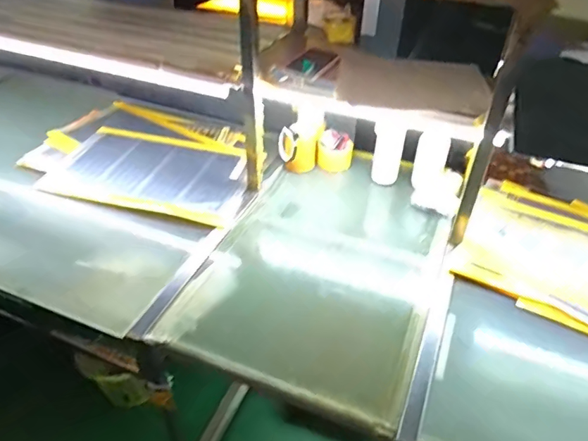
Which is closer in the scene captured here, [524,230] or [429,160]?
[524,230]

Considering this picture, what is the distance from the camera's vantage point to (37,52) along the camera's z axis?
136.5cm

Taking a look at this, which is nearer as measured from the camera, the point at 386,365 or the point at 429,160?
the point at 386,365

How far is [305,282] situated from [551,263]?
0.513m

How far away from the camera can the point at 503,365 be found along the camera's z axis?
96.1 cm

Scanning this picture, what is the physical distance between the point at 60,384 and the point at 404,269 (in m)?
1.226

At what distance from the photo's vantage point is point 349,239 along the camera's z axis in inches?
45.27

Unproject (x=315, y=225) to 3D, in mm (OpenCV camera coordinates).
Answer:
(53, 13, 1159)

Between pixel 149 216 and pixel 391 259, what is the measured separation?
0.575m

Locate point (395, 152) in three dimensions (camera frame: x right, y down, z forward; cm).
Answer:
(26.2, -17.6, 123.0)

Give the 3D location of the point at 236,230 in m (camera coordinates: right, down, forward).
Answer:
(-0.131, 0.021, 1.081)

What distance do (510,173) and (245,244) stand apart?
3.643 ft

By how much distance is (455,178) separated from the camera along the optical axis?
47.83 inches

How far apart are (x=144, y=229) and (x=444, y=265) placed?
2.317 ft

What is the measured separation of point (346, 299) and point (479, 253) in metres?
0.304

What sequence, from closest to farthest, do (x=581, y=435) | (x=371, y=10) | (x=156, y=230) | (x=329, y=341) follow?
(x=581, y=435) → (x=329, y=341) → (x=156, y=230) → (x=371, y=10)

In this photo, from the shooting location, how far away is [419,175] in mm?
1238

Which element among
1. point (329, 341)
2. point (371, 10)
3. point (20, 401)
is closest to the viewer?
point (329, 341)

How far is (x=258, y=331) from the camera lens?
104.5 cm

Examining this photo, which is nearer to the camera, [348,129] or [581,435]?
[581,435]

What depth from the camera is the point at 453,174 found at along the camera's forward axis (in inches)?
47.76

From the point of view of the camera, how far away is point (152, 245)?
114.4 centimetres

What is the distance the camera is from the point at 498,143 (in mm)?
918
